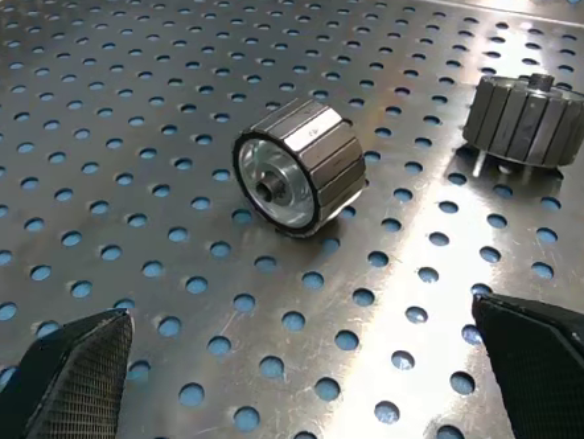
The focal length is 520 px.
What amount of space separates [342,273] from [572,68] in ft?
0.622

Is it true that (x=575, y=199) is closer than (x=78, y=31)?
Yes

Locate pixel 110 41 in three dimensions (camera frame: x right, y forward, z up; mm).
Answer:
(-97, 277, 95)

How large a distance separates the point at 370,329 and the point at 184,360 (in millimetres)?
56

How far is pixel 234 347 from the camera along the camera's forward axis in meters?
0.151

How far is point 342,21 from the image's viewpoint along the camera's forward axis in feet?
0.980

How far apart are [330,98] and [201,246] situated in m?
0.105

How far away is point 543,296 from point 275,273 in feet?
0.276

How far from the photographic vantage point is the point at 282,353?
15.0cm

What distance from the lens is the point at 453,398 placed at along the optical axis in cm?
14.1

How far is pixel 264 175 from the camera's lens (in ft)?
0.580

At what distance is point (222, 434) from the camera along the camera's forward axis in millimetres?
132

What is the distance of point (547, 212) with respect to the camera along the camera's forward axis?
195 millimetres

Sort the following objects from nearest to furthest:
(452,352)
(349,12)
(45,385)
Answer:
(45,385) → (452,352) → (349,12)

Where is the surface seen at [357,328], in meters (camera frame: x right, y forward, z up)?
(0.019, 0.156, -0.033)

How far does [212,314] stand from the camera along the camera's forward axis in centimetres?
15.9

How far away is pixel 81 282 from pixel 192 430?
0.065 m

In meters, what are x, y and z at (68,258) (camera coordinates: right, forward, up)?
(-0.076, 0.172, -0.013)

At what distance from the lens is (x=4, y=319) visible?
0.156m

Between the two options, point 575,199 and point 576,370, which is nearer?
point 576,370

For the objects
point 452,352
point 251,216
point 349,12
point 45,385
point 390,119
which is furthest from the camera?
point 349,12

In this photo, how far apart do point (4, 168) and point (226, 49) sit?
0.416 feet
